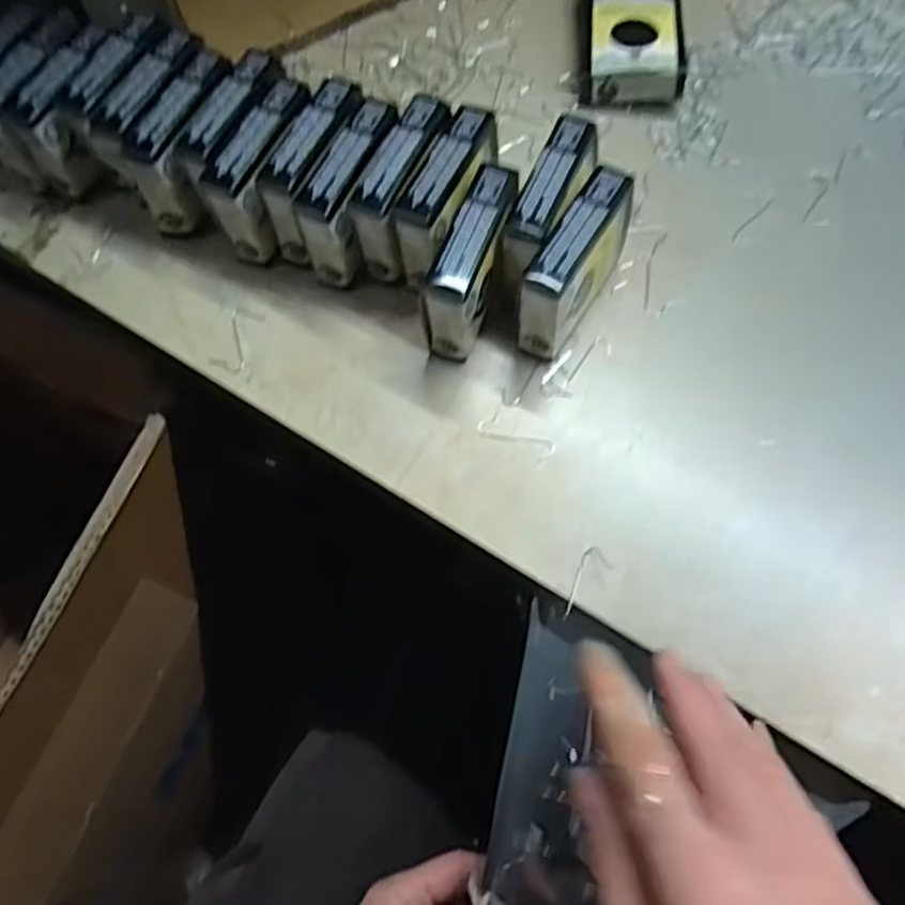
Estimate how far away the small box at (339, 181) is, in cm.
34.8
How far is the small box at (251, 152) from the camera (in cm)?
35.4
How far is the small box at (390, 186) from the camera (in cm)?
34.3
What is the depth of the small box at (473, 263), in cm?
32.9
